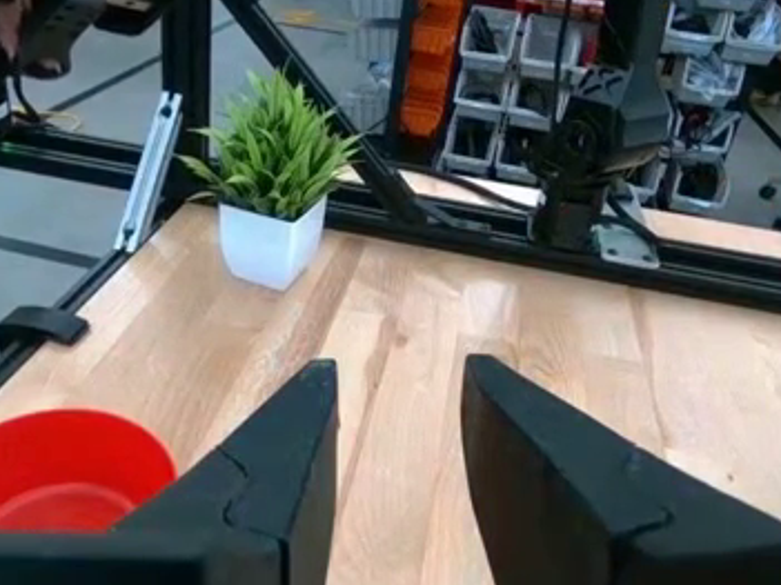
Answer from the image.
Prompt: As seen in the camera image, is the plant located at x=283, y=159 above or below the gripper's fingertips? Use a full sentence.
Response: In the camera image, the plant located at x=283, y=159 is above the gripper's fingertips.

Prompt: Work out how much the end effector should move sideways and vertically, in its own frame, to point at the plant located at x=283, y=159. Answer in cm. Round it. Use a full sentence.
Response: The gripper should go 4 cm to the left and 6 cm down.

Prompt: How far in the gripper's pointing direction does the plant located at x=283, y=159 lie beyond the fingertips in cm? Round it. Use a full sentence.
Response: Along where the gripper points, the separation between its tips and the plant located at x=283, y=159 is 41 cm.

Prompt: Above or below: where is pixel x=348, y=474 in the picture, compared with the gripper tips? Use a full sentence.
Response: In the picture, pixel x=348, y=474 is below the gripper tips.

